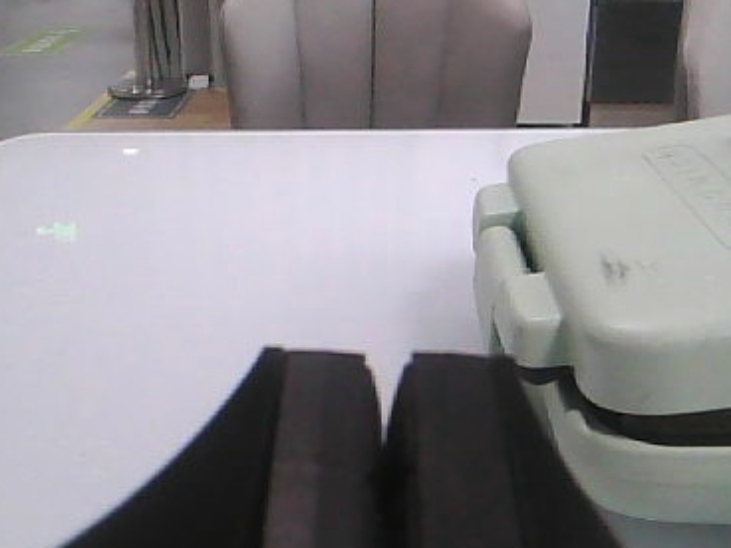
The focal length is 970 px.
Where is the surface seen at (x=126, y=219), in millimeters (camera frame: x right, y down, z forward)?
(-179, -41, 732)

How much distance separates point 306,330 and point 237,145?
373 mm

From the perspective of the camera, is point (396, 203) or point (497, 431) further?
point (396, 203)

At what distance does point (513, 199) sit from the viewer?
1.681 ft

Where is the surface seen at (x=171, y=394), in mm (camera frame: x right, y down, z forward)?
(-100, 61, 511)

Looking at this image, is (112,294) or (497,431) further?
(112,294)

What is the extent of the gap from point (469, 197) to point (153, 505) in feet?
2.277

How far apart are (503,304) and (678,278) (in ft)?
0.244

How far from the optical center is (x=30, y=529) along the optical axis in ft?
1.371

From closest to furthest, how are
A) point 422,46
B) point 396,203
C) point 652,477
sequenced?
point 652,477 → point 396,203 → point 422,46

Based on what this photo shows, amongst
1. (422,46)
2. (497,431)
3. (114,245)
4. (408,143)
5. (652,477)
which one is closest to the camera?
(497,431)

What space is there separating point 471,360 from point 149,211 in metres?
0.656

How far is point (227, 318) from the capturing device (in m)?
0.586

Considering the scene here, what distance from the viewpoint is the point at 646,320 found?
35.1 centimetres

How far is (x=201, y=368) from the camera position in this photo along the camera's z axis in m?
0.534

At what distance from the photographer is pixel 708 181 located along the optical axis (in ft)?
1.506

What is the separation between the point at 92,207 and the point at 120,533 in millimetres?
704

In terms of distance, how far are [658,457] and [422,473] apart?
0.285m

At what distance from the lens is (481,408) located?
0.104 metres

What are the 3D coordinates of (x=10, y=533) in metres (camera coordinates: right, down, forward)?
(-0.145, 0.105, 0.415)

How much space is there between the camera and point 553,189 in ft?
1.596

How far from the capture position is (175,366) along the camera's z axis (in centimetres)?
53.6

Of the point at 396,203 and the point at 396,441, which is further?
the point at 396,203
